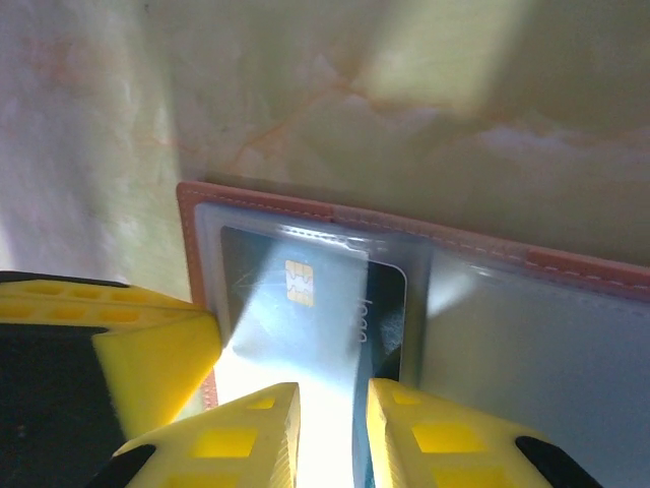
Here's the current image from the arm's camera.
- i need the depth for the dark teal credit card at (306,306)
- About 0.105m.
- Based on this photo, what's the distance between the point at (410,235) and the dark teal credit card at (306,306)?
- About 0.036m.
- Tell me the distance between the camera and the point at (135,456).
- About 0.061m.
